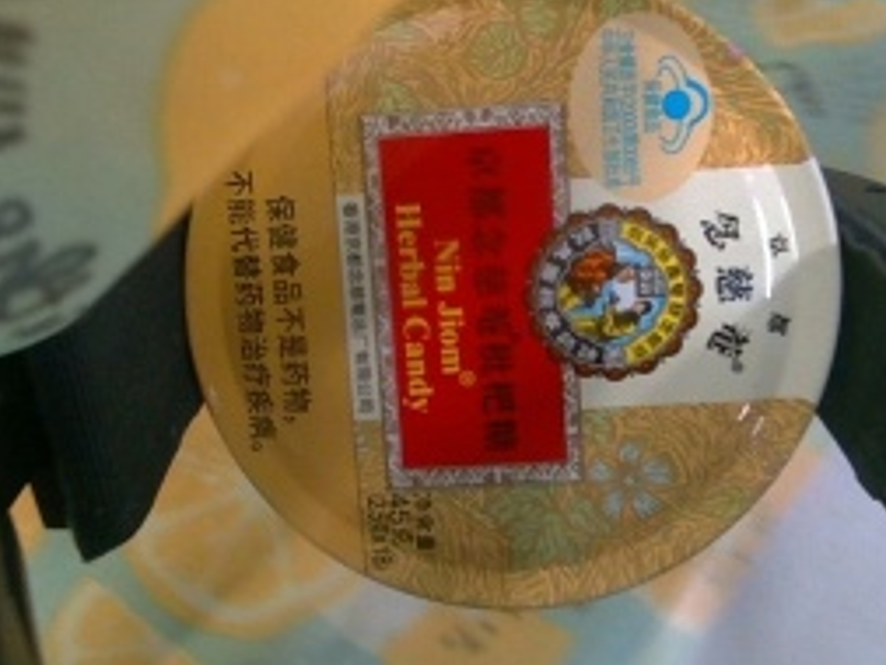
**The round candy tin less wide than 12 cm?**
yes

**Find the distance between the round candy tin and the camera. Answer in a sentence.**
That's 7.1 cm.

